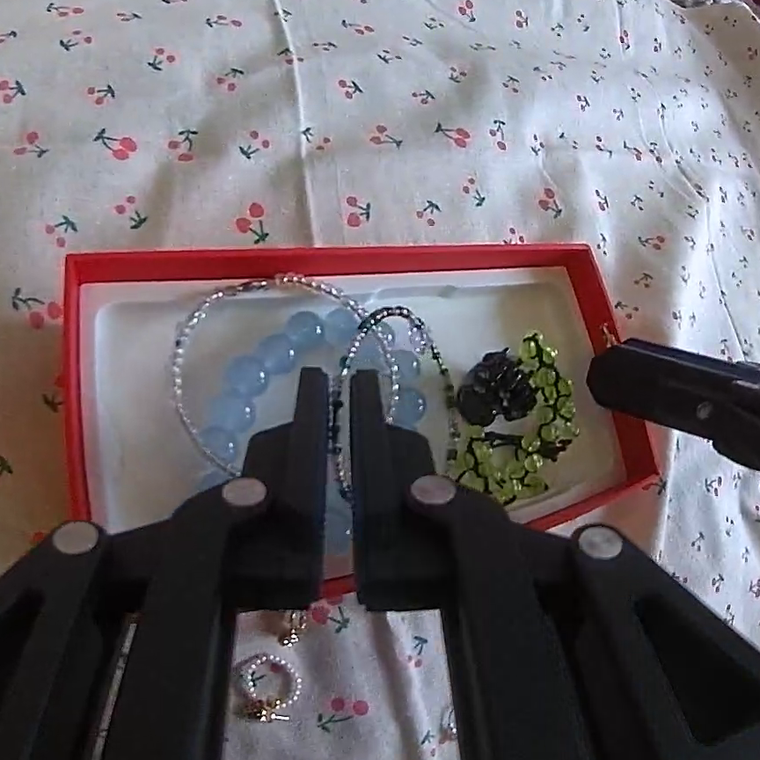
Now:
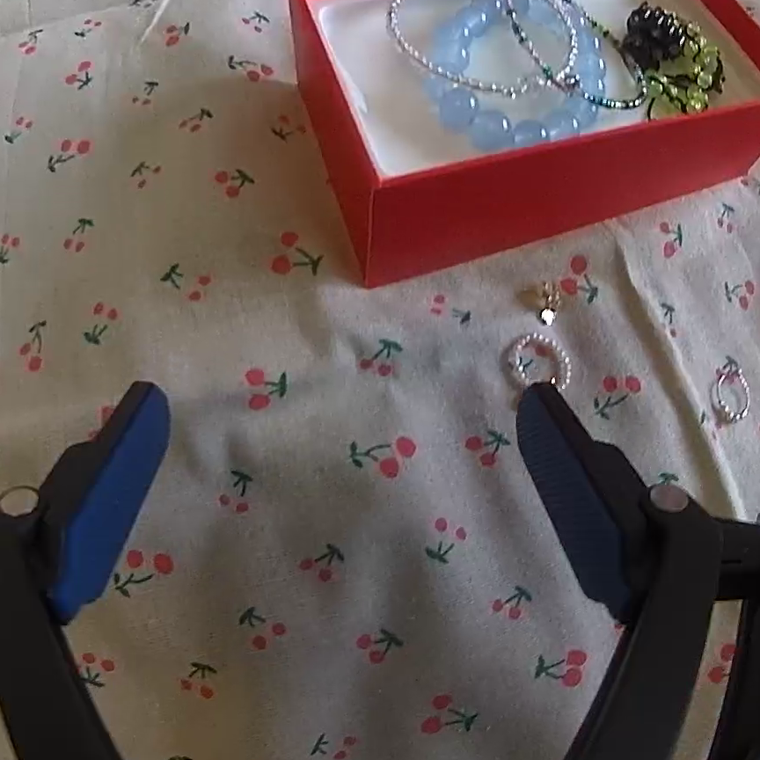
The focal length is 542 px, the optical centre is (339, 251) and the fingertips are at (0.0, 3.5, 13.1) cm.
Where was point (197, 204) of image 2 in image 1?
out of view
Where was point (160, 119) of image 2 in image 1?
out of view
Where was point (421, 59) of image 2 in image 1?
[187, 422]
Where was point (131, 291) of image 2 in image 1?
out of view
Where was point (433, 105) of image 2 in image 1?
[199, 469]
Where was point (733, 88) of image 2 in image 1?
[576, 452]
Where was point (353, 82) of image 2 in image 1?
[110, 425]
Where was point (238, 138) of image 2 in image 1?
[3, 412]
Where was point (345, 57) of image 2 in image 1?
[111, 384]
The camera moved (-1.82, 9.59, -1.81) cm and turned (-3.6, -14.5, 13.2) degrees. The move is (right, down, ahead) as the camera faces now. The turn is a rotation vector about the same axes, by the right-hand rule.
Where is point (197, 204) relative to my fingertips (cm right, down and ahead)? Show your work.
Match in image 1: out of view, so can't triangulate
Depth ≈ 16.7 cm
Right of the camera = (x - centre x) * depth / focal length = (197 - 339) * 16.7 / 542 = -4.4 cm
Down from the camera = (y - centre y) * depth / focal length = (204 - 251) * 16.7 / 542 = -1.4 cm
Offset = (right, down, depth) - fingertips = (-4.4, -1.4, 16.7) - (0.0, 3.5, 13.1) = (-4.4, -4.9, 3.6) cm
If I closed now, would that point be between the fingertips? no
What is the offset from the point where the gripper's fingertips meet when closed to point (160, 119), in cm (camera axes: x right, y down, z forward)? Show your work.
Match in image 1: out of view, so can't triangulate
Depth ≈ 18.6 cm
Right of the camera ≈ -6.5 cm
Down from the camera ≈ -4.8 cm
Offset = (right, down, depth) - fingertips = (-6.5, -4.8, 18.6) - (0.0, 3.5, 13.1) = (-6.5, -8.3, 5.5) cm
If I closed now, would that point be between the fingertips? no
